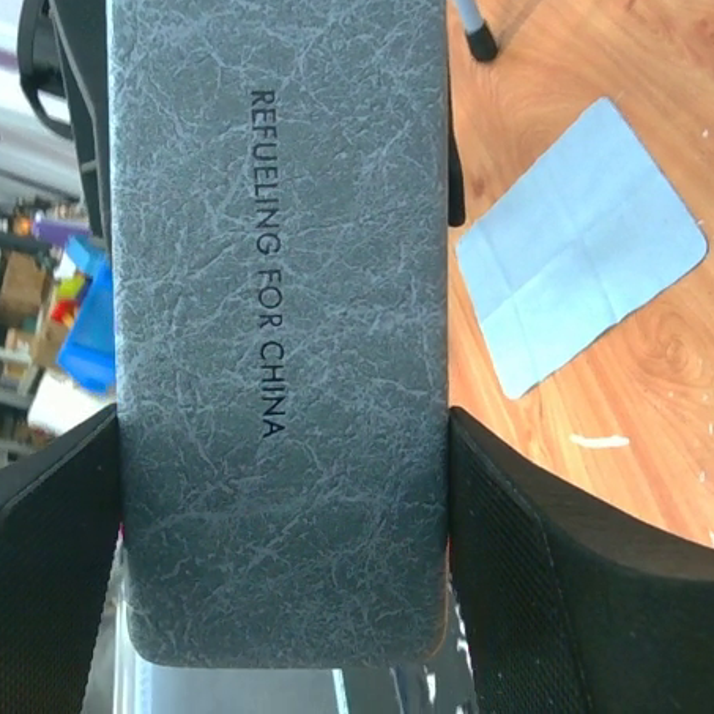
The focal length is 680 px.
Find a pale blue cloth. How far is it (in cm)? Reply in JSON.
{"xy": [587, 240], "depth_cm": 38.0}
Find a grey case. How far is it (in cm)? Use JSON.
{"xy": [279, 92], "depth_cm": 11.5}
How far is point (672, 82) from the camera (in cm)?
35.9
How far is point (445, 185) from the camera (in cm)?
11.7
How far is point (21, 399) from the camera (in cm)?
438.1
